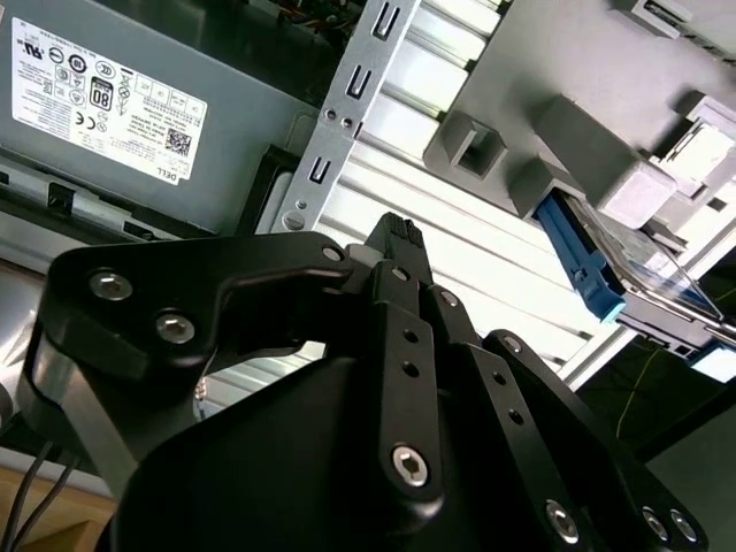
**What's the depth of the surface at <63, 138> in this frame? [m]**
0.198 meters

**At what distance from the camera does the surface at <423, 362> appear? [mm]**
89 millimeters

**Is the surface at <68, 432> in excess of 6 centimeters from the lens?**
yes

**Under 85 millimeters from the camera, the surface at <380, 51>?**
no

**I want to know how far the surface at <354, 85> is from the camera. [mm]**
166 millimeters

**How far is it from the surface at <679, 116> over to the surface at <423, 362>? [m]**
0.341 meters

